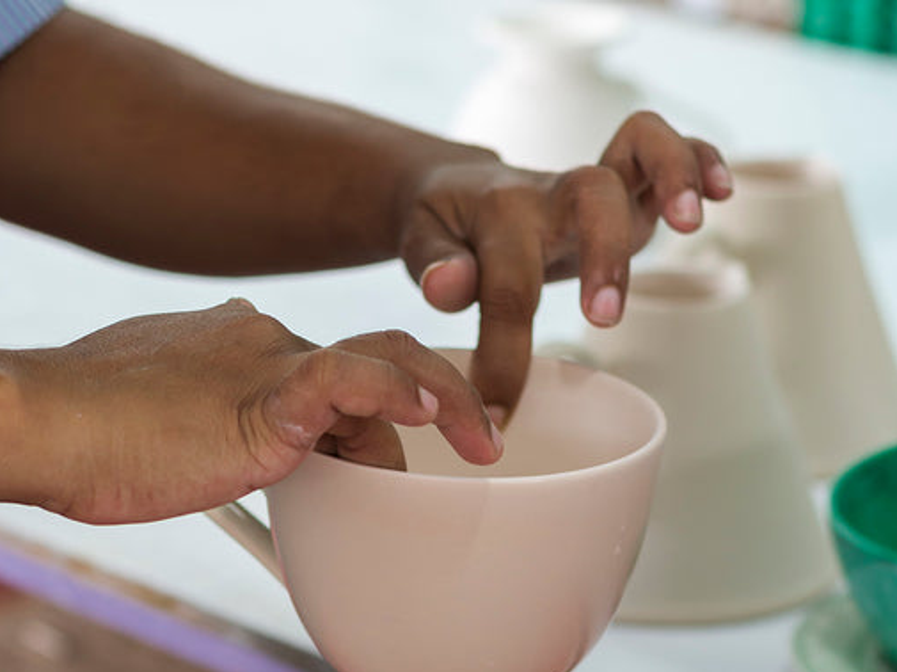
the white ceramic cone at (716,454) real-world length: 13.7 centimeters
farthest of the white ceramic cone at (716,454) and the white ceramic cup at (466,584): the white ceramic cone
